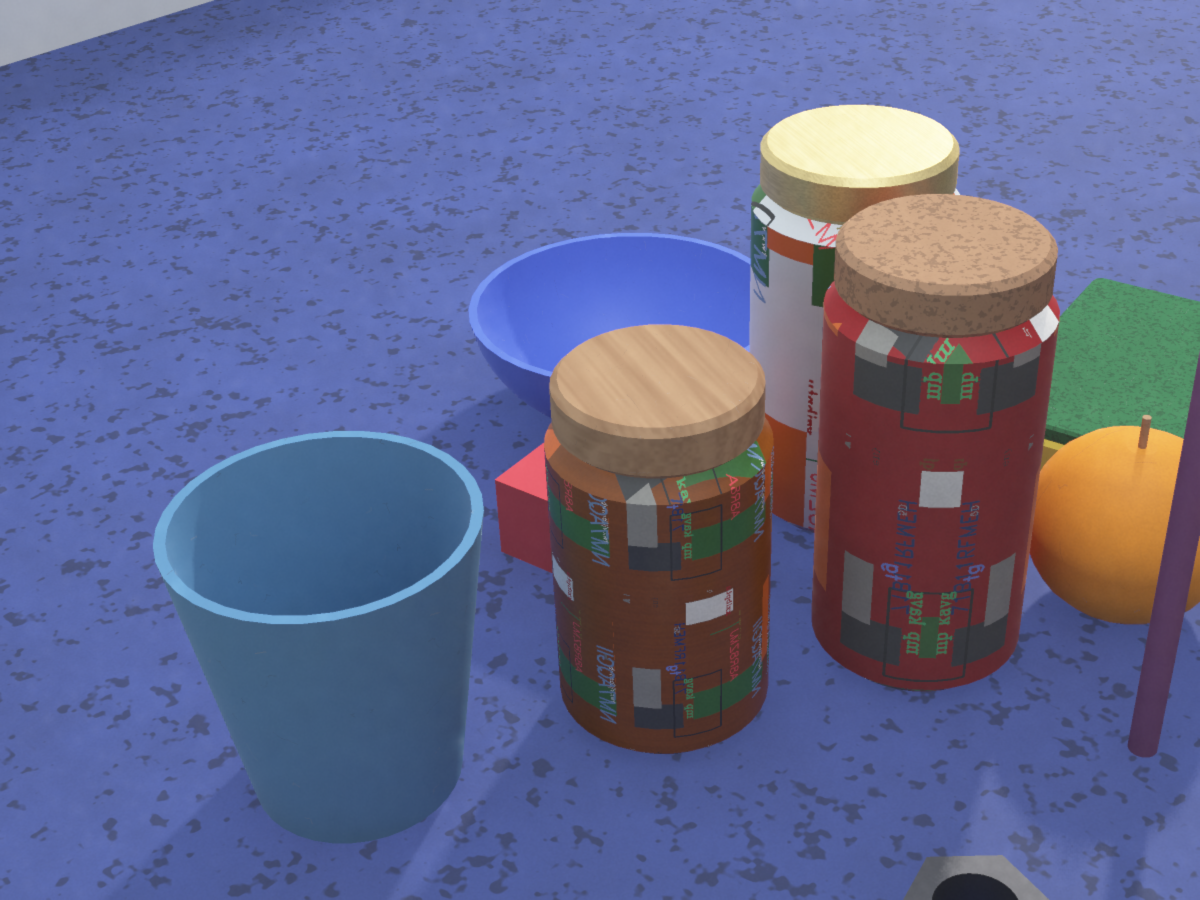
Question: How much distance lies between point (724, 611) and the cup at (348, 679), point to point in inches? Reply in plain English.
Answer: The estimated distance from the cup at (348, 679) to point (724, 611) is 4.0 in.

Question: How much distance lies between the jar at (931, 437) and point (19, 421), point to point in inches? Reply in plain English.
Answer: The estimated distance from point (19, 421) to the jar at (931, 437) is 14.3 in.

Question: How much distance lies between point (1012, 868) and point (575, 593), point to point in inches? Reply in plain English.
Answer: The estimated distance from point (575, 593) to point (1012, 868) is 5.1 in.

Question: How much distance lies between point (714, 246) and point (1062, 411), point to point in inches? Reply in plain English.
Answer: The estimated distance from point (1062, 411) to point (714, 246) is 6.0 in.

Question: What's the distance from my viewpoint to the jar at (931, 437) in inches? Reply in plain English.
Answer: Measured from the camera, the jar at (931, 437) is 17.0 in away.

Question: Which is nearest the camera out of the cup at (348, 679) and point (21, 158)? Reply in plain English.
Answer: Between point (21, 158) and the cup at (348, 679), the nearer to the camera turns out to be the cup at (348, 679).

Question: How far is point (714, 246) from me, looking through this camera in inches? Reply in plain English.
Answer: Point (714, 246) is at a depth of 25.3 in.

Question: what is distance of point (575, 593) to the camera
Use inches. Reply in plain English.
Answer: Point (575, 593) appears at a camera distance of 17.5 in.

